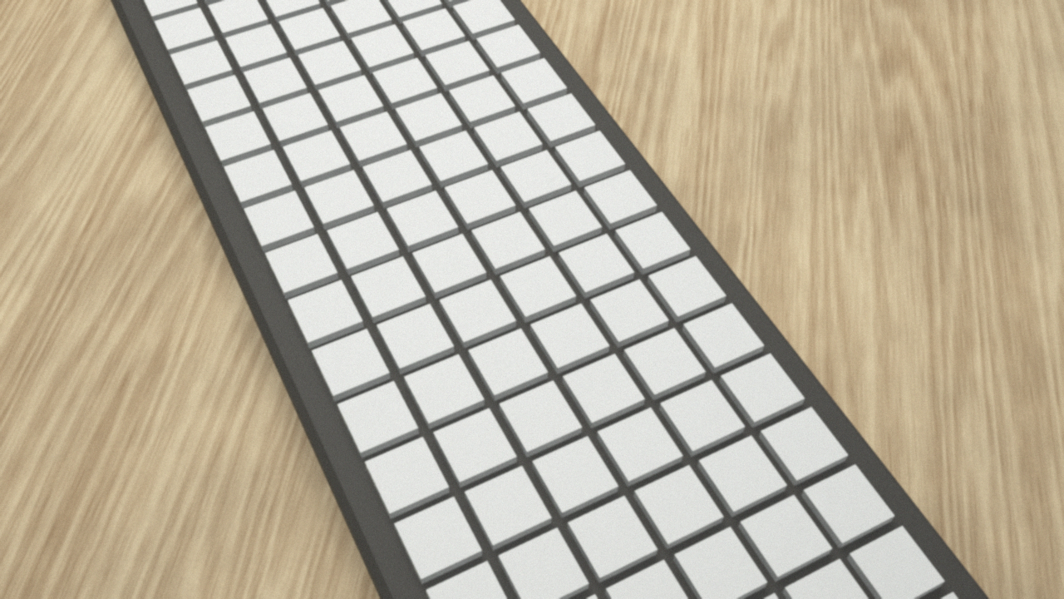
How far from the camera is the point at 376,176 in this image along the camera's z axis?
342mm

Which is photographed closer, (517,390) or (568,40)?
(517,390)

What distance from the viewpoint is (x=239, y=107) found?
0.359m

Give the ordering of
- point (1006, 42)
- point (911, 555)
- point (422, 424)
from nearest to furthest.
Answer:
point (911, 555) → point (422, 424) → point (1006, 42)

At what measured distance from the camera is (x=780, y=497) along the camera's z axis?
0.283 meters

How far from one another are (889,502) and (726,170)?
130 millimetres

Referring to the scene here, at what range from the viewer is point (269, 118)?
35.6cm

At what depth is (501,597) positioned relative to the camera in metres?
0.263

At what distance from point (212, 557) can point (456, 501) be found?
0.213 feet

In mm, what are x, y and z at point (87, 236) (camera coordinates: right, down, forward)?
(-138, -20, 348)

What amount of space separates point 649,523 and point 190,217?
176 mm

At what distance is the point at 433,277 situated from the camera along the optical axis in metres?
0.319

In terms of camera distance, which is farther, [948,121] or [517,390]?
[948,121]

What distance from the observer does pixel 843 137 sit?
37.8cm

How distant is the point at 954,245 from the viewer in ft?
1.151

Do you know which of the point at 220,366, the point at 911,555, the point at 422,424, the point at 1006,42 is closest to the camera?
the point at 911,555

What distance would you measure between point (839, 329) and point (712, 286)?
0.142 feet

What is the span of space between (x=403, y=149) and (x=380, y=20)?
6.1 cm

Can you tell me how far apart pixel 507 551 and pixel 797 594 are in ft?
0.229

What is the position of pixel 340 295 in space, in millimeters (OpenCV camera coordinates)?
(-54, -1, 315)

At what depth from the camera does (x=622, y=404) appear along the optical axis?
29.5 centimetres

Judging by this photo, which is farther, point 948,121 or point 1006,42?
point 1006,42

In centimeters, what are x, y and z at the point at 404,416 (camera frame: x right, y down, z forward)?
(-3.3, 3.0, 29.2)
